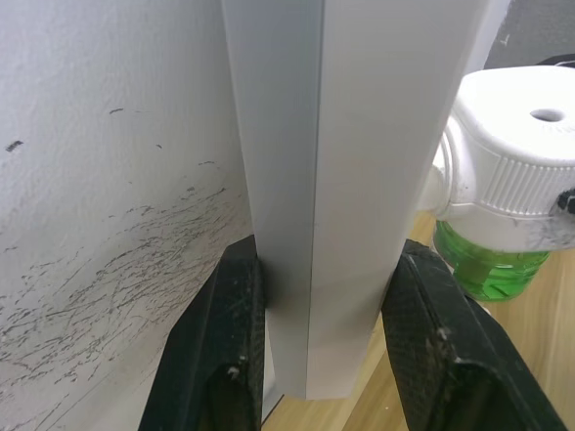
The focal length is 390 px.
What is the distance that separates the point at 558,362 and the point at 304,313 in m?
0.40

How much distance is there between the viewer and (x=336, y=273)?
7.4cm

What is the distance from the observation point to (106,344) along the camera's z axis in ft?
0.51

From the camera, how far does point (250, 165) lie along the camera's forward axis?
64 mm

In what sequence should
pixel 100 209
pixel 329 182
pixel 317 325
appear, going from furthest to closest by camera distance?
1. pixel 100 209
2. pixel 317 325
3. pixel 329 182

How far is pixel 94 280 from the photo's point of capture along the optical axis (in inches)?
5.29

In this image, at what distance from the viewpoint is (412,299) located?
0.07 metres

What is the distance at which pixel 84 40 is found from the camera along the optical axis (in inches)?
3.95

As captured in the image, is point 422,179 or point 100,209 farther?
point 100,209

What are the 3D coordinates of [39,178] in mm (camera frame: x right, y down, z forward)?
(-66, -10, 104)

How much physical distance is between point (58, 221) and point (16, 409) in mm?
68

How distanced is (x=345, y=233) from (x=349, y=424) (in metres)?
0.29

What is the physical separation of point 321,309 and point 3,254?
8.6cm

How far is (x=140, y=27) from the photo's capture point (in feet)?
0.37

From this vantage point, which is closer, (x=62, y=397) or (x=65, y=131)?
(x=65, y=131)

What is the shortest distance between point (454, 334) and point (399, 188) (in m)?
0.02

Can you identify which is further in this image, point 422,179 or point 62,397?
point 62,397

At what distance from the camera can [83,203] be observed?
119mm

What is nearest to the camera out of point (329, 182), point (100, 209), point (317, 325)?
point (329, 182)

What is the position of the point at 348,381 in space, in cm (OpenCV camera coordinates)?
(1.8, 4.9, 11.5)

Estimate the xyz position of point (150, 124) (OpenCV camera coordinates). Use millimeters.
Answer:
(-46, -30, 129)

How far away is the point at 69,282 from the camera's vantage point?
0.412ft
